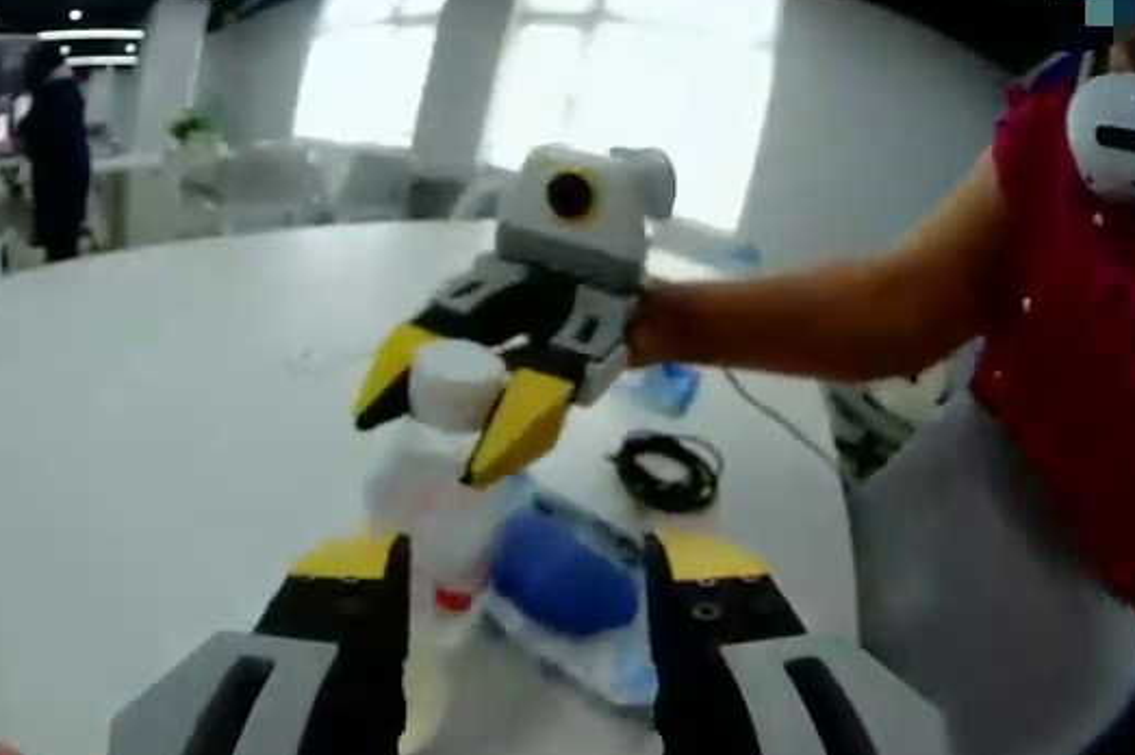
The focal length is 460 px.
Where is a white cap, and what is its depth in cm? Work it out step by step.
Position in the image: (454, 376)
Edge pixels: (410, 370), (496, 399)
Size in the image = √((496 - 410)² + (399 - 370)²) = 91 px
True size ≈ 2.9 cm
Distance from the camera = focal length × true size / size in the image = 460 × 2.9 / 91 = 14.7 cm
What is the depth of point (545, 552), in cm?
28.5
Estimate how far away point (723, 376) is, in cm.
71.5
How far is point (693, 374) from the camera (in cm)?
62.7
